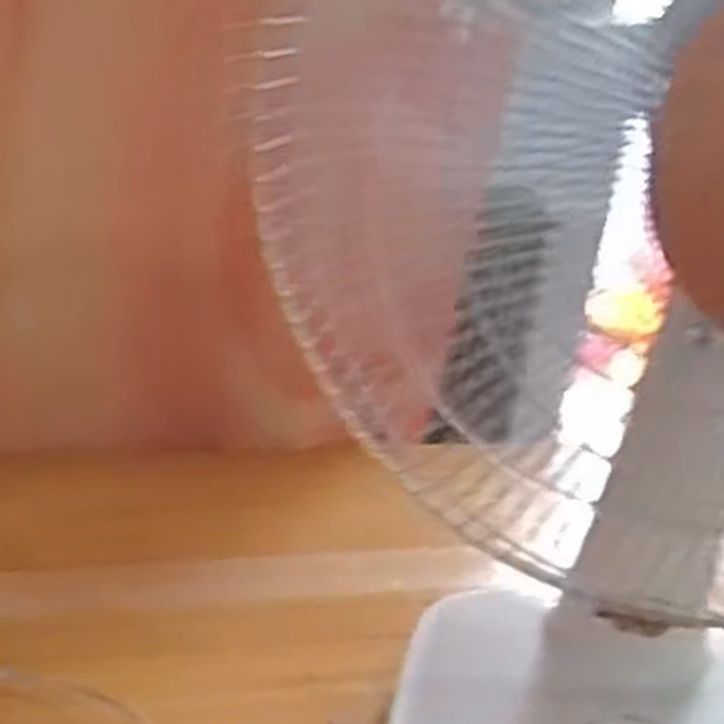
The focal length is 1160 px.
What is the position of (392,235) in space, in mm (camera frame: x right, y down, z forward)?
(21, -96, 927)

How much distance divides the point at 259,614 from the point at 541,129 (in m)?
0.36

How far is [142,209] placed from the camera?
0.96 m

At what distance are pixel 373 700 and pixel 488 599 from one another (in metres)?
0.10

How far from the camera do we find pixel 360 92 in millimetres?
899

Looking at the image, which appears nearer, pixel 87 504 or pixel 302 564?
pixel 302 564

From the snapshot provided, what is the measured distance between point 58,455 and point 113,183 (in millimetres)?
239

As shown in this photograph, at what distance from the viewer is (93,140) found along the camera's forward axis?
0.92 meters

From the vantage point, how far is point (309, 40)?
89.4 centimetres

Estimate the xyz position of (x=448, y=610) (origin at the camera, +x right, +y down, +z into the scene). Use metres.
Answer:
(0.053, 0.155, 0.719)

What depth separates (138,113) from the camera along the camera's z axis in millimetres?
935

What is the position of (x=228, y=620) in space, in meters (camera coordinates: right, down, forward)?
(-0.092, 0.178, 0.785)

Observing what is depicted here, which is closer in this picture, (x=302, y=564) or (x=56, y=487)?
(x=302, y=564)

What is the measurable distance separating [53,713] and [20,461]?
14.26 inches

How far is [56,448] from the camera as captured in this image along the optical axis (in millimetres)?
989

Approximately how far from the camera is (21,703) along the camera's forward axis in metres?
0.66

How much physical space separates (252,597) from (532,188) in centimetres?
33.2

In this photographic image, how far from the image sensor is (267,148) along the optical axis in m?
0.48

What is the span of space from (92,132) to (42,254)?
0.10m

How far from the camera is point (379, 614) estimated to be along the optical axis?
761 millimetres
